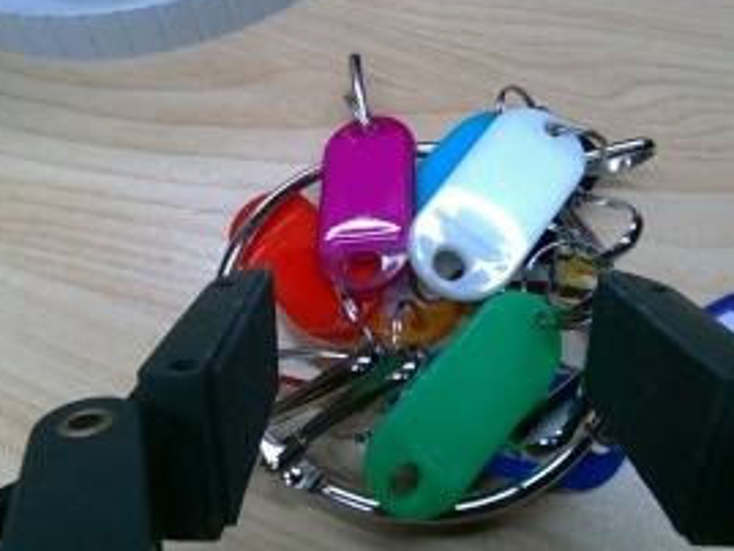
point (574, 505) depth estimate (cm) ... 11.3
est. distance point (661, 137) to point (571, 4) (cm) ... 5.7
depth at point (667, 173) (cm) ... 15.1
